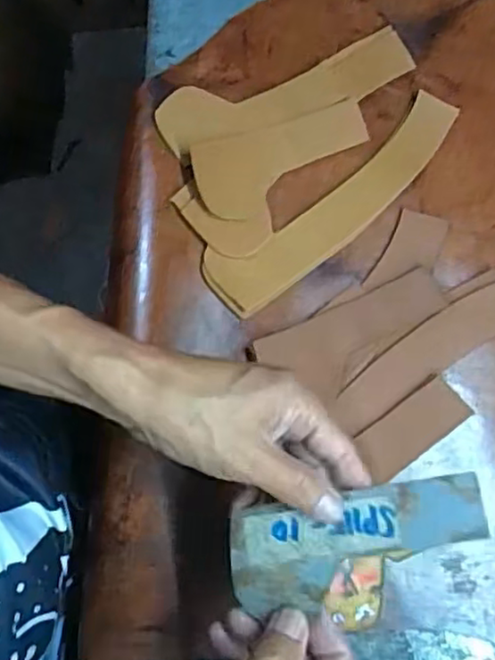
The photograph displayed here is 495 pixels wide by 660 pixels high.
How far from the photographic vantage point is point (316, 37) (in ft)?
1.606

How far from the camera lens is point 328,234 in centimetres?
46.4

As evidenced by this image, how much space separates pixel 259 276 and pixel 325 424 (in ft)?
0.482

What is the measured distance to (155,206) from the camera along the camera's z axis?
18.36 inches

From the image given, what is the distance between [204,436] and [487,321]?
0.761 feet

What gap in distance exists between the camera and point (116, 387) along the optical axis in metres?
0.314

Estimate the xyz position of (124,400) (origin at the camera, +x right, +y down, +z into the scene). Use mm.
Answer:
(-59, 33, 314)

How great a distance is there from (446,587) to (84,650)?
8.99 inches

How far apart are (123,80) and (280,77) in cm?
114.5

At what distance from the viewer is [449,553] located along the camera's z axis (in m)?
0.428

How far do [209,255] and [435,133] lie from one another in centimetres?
18.7

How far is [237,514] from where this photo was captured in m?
0.357

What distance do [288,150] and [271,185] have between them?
0.096 feet

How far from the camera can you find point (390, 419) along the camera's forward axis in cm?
43.5

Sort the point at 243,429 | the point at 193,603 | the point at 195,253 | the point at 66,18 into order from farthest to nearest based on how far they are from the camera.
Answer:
the point at 66,18, the point at 195,253, the point at 193,603, the point at 243,429

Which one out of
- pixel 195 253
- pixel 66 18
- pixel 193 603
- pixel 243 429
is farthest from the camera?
pixel 66 18

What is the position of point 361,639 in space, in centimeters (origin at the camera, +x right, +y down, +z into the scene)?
(7.0, 19.0, 42.0)

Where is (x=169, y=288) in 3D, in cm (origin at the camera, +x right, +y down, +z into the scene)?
(-5.5, -3.0, 45.7)

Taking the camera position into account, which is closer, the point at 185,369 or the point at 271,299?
the point at 185,369

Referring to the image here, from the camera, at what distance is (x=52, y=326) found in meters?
0.318

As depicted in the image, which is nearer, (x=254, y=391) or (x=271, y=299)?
(x=254, y=391)

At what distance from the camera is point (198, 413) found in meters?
0.312
